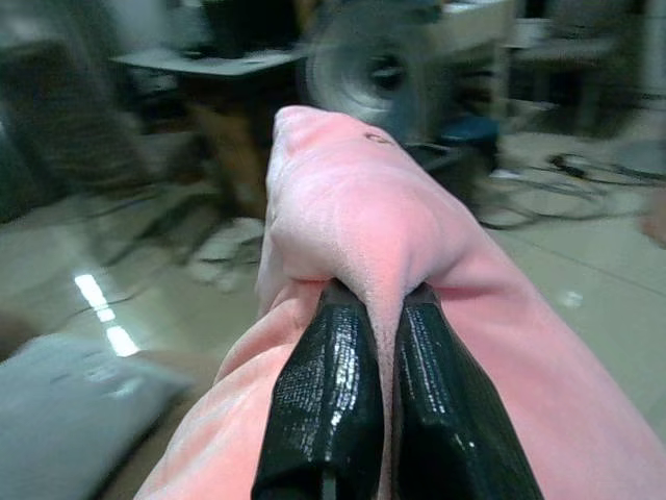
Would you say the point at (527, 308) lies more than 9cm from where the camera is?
Yes
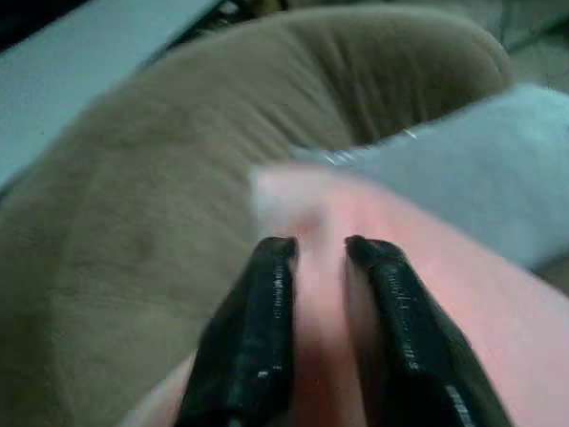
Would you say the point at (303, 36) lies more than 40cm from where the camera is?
Yes
